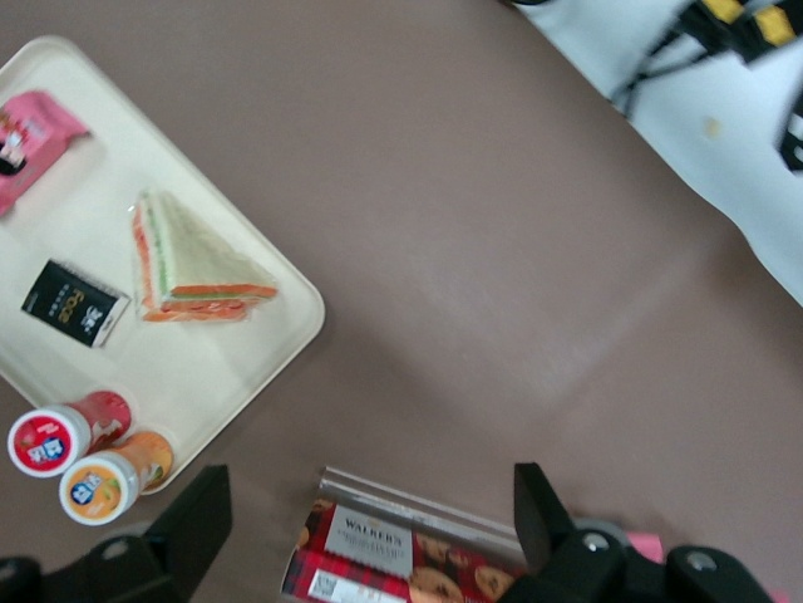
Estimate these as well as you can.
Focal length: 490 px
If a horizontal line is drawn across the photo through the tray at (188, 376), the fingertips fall below it.
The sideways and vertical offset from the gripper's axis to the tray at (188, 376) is 8.0 inches left and 2.3 inches down.
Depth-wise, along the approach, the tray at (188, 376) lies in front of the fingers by 12.0 inches.
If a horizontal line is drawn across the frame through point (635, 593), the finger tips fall above it.
